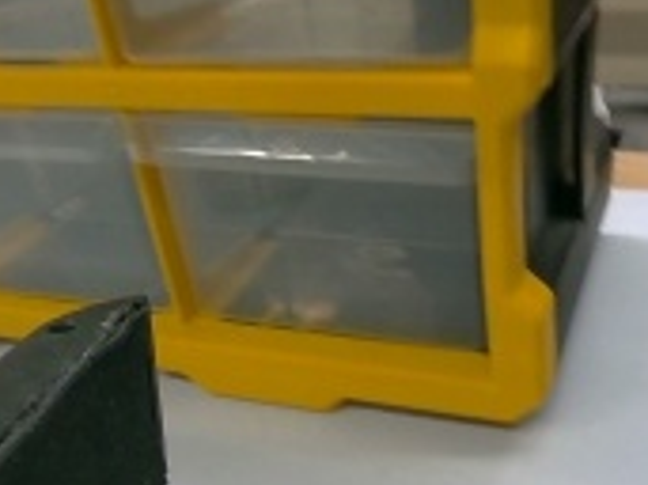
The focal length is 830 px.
Check which of the spot at pixel (369, 172) and the spot at pixel (615, 35) is farther from the camera. Return JSON. Answer: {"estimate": "spot at pixel (615, 35)"}
So how far away from us is the spot at pixel (354, 365) in this picture? (Unit: mm) Return JSON. Answer: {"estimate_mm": 272}
closer to camera: the spot at pixel (634, 255) or the spot at pixel (638, 1)? Return JSON. Answer: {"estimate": "spot at pixel (634, 255)"}
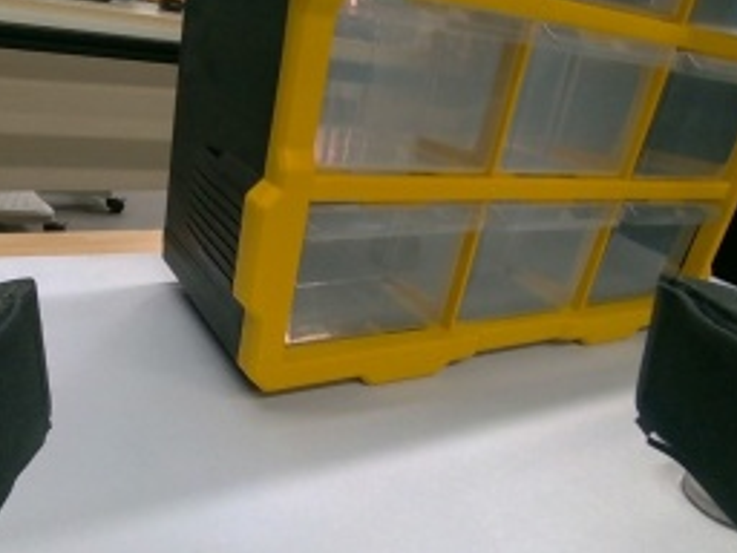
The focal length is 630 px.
Check which of the spot at pixel (346, 269) and the spot at pixel (257, 298) is farther from the camera. Return JSON. Answer: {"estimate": "spot at pixel (346, 269)"}
So how far away from us is the spot at pixel (159, 531) in this picture? (Unit: mm) Return JSON. Answer: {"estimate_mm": 230}
closer to camera: the spot at pixel (102, 27) or the spot at pixel (326, 324)? Return JSON. Answer: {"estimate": "spot at pixel (326, 324)"}
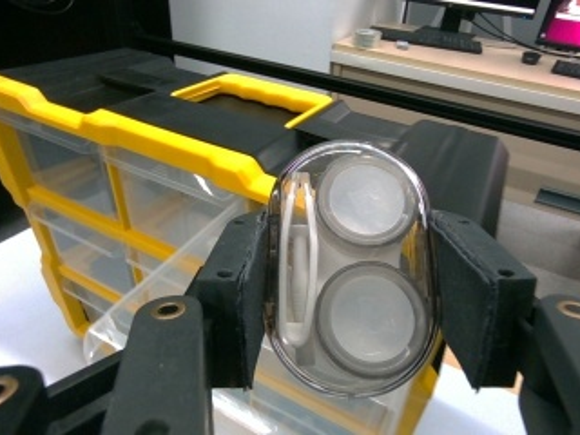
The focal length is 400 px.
Check which of the spot at pixel (55, 33) and the spot at pixel (64, 71) is farther from the camera. Return JSON. Answer: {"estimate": "spot at pixel (55, 33)"}
So how far away from us is the spot at pixel (492, 356) in this picture? (Unit: mm) Return JSON. Answer: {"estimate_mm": 72}
closer to camera: the spot at pixel (58, 412) or the spot at pixel (57, 379)? Return JSON. Answer: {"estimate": "spot at pixel (58, 412)"}
